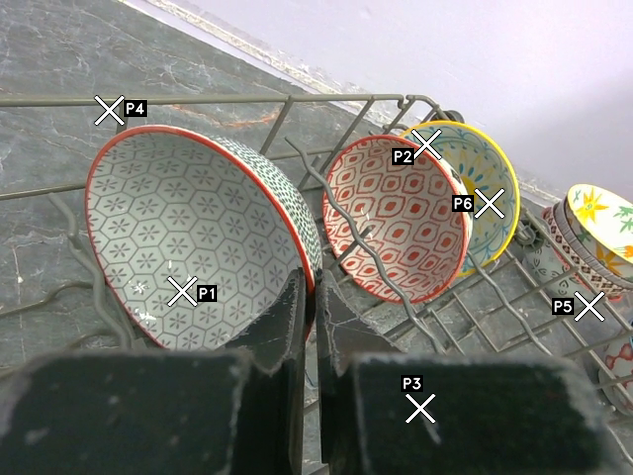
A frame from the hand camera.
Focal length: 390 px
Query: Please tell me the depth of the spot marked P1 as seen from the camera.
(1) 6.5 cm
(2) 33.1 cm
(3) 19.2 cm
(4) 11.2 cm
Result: 3
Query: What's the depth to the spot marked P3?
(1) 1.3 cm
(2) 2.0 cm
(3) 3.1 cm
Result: 3
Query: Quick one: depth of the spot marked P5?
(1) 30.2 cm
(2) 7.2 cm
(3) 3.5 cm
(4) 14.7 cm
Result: 1
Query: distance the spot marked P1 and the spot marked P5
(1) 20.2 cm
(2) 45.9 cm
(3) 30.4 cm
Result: 3
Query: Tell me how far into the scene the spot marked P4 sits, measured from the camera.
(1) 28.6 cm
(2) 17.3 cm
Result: 1
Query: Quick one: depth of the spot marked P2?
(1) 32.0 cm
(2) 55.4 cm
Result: 1
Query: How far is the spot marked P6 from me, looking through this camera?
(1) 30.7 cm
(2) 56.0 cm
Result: 1
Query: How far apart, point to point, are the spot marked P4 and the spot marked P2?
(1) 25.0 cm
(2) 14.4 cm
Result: 1
